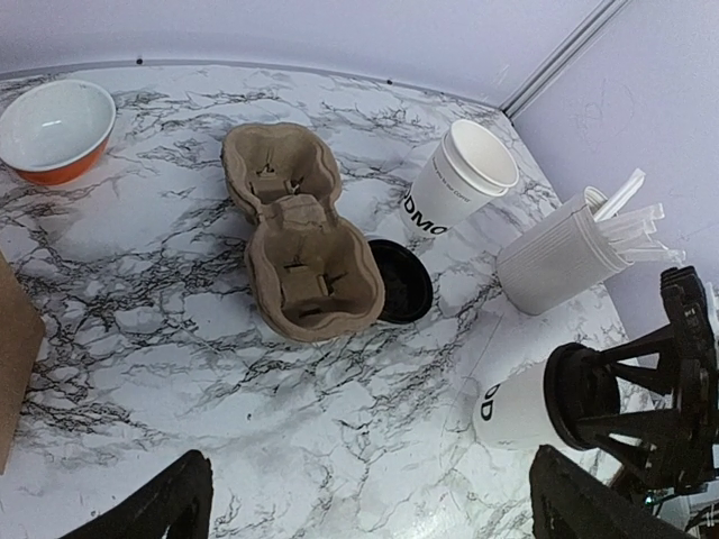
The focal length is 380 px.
Would pulling the lidless white cup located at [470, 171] to the right bring it closer to the centre of the photo? -> no
Suppose the image is mirrored across its vertical midline. Is the lidless white cup then left or right of centre? -> left
Of the gripper's left or right sides in the wrist camera view, which one has the black lid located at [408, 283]? -> right
If the photo is rotated 90 degrees clockwise, which ends up farther right: the black lid or the lidless white cup? -> the lidless white cup
